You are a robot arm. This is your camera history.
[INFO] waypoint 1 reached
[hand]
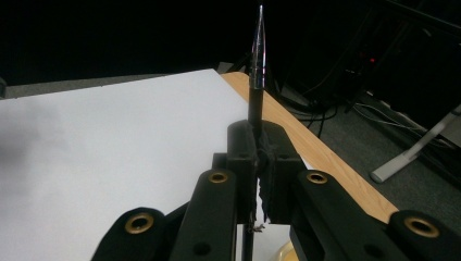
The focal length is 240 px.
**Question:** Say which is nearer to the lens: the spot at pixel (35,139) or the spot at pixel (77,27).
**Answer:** the spot at pixel (35,139)

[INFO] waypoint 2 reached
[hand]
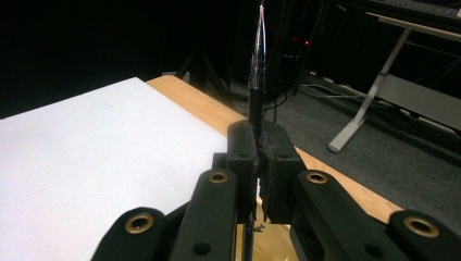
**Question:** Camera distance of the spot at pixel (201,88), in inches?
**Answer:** approximately 65.9 in

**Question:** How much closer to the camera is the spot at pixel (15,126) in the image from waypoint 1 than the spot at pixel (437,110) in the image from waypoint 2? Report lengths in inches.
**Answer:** 36.7 in

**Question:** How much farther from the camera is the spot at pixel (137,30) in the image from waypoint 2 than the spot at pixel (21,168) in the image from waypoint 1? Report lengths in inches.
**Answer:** 33.7 in

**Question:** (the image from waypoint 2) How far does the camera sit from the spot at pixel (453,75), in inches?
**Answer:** approximately 52.8 in

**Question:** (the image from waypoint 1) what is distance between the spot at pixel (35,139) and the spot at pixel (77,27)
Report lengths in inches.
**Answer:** approximately 28.8 in

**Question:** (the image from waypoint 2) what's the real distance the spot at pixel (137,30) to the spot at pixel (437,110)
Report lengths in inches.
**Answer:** approximately 64.3 in

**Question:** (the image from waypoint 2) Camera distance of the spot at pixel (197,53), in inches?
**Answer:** approximately 59.3 in

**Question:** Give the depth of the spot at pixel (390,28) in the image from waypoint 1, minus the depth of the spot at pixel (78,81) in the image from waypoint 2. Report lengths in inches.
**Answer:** 21.0 in

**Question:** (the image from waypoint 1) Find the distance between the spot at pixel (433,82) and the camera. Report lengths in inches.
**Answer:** approximately 62.9 in

